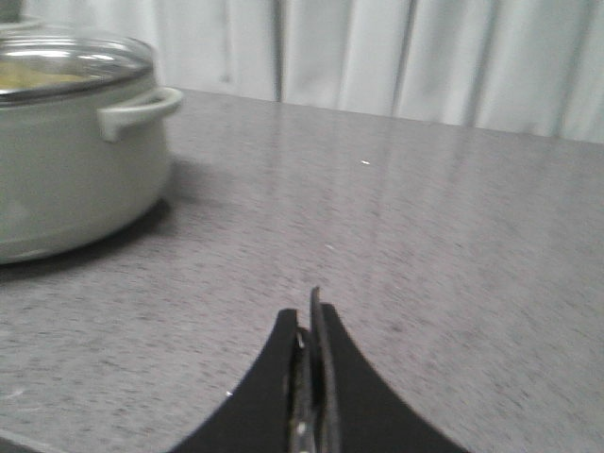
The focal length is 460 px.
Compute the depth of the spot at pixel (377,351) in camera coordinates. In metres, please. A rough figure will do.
Approx. 0.31m
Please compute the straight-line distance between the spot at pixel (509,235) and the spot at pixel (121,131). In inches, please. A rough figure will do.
Approx. 14in
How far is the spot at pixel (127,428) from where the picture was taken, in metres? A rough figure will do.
Approx. 0.25m
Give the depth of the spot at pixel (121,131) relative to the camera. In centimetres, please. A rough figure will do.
Approx. 35cm
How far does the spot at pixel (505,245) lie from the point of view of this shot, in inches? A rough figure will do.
Approx. 17in
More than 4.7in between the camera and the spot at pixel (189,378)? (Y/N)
Y
